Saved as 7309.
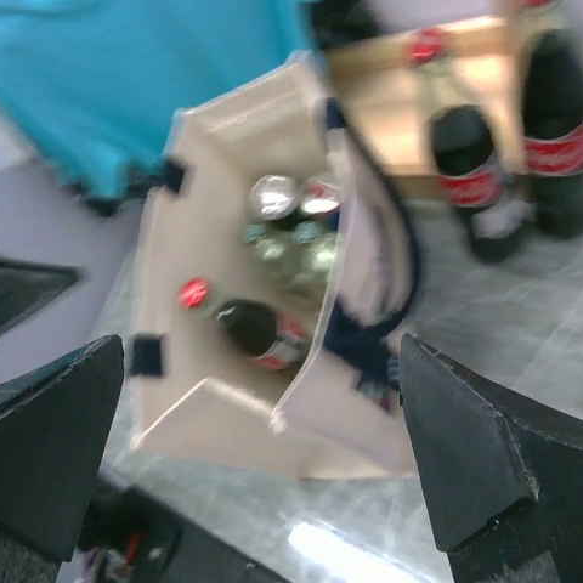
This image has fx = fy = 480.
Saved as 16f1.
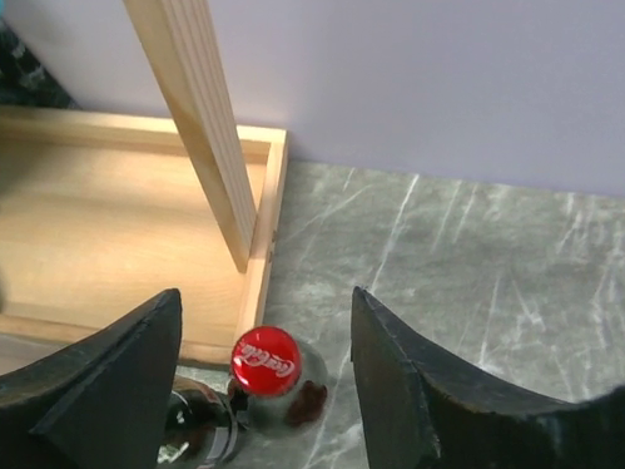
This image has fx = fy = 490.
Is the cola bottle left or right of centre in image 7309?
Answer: Right.
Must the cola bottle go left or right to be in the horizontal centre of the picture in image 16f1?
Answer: Right.
